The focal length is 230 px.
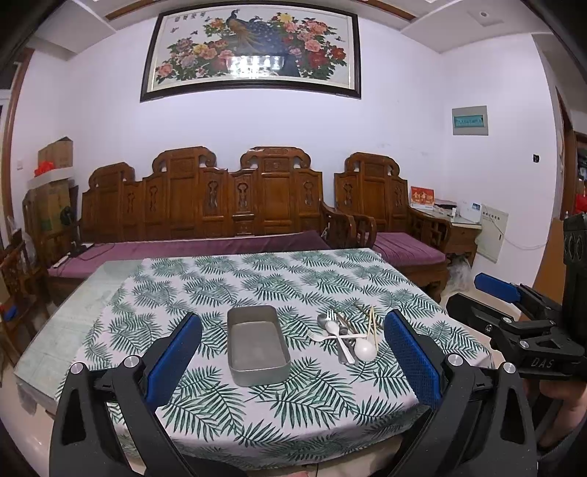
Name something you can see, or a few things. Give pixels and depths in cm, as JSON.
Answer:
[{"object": "matching armchair", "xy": [388, 213], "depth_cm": 178.3}, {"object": "white round spoon", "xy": [363, 349], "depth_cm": 46.2}, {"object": "empty grey metal tray", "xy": [257, 349], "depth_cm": 48.5}, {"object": "carved wooden sofa", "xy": [206, 206], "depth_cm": 154.2}, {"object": "leaf-print tablecloth", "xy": [220, 286], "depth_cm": 73.8}]

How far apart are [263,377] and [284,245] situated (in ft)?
3.598

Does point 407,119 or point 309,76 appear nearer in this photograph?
point 309,76

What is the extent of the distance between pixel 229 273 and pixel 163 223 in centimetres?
102.7

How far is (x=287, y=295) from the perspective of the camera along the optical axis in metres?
0.708

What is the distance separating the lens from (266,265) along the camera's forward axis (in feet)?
2.977

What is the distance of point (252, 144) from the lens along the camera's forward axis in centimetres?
154.0

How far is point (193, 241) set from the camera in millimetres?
1457

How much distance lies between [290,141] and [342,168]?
1.552 feet

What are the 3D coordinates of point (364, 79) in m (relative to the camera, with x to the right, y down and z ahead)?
(0.611, -1.462, 1.460)

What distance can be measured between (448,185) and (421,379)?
244.2 centimetres

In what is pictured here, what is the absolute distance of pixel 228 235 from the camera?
5.218 feet

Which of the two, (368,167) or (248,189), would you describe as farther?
(368,167)

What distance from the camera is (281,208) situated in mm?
1642

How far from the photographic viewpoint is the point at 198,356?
1.459 feet

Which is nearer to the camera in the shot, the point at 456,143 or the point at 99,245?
the point at 99,245

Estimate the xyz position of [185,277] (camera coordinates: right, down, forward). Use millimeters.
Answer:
(-407, 104, 781)

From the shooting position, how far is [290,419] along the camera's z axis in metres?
0.317
